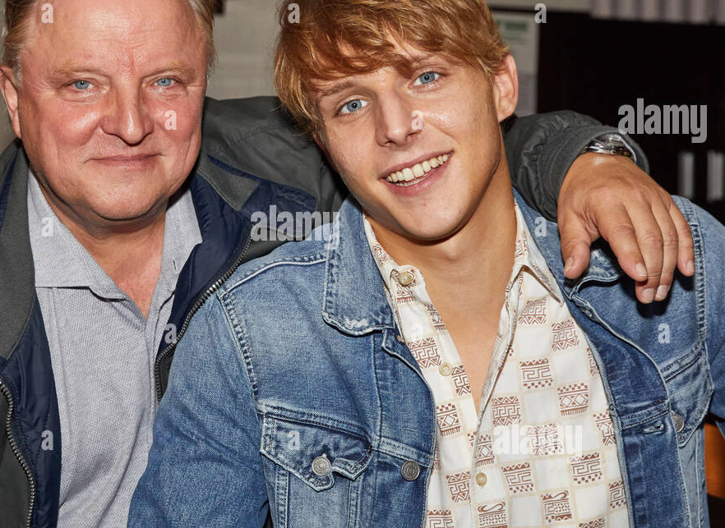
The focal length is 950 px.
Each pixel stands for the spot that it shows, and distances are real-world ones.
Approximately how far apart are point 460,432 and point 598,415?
0.17 m

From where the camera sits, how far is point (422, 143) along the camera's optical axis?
1.11 meters

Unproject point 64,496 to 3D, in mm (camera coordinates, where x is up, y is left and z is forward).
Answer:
(-313, 401, 1258)

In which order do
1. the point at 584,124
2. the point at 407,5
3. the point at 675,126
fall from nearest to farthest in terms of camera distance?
the point at 407,5, the point at 584,124, the point at 675,126

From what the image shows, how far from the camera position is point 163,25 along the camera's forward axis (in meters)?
1.22

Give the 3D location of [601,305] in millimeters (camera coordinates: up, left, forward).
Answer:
(-52, -298, 1219)

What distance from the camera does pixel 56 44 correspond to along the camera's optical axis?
1221 millimetres

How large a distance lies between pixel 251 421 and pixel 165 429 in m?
0.11

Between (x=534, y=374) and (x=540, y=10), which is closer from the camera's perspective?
(x=534, y=374)

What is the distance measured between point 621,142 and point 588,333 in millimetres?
287

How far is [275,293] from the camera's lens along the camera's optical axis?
1188 mm

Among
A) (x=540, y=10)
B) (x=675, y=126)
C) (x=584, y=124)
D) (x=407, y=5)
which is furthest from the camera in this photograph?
(x=675, y=126)

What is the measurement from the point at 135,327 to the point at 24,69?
0.38 meters

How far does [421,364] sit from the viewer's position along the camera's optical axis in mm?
1187

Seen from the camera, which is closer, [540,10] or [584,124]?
[584,124]

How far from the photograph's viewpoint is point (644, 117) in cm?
362

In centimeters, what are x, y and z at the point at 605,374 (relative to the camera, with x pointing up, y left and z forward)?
(-14, -30, 119)

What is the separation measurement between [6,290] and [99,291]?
0.13 metres

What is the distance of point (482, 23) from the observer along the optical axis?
120cm

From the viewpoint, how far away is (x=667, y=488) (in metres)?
1.20

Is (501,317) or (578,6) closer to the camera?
(501,317)

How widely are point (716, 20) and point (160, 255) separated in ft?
9.02

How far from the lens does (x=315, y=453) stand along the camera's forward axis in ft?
3.77
